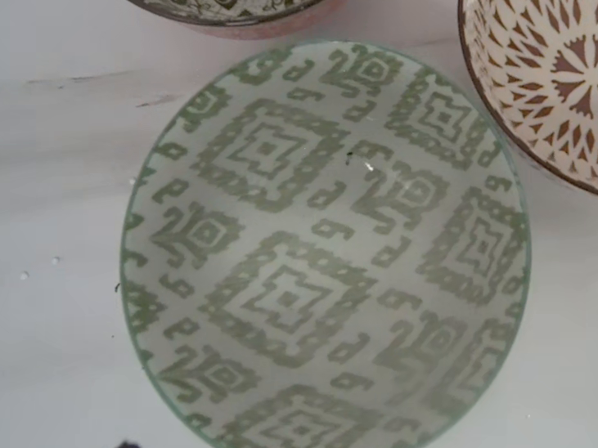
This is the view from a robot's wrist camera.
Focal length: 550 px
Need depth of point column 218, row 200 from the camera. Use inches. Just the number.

8.1

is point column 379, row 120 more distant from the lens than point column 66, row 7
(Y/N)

N.

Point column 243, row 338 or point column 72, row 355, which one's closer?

point column 243, row 338

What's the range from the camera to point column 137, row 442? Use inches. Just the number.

8.9

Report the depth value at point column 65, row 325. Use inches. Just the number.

9.3

